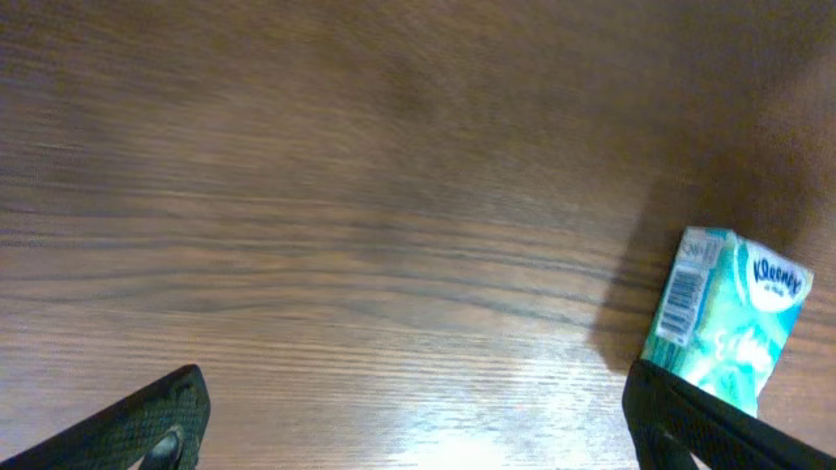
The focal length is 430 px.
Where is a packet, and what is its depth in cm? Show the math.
Pixel: (738, 287)
Edge pixels: (665, 290), (785, 342)
Size in the image = sqrt((785 - 665)^2 + (342 - 290)^2) = 131 px
True size ≈ 5.4 cm
Depth = focal length * true size / size in the image = 430 * 5.4 / 131 = 17.7 cm
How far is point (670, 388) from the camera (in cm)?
8.0
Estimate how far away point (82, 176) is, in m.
0.121
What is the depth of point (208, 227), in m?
0.133
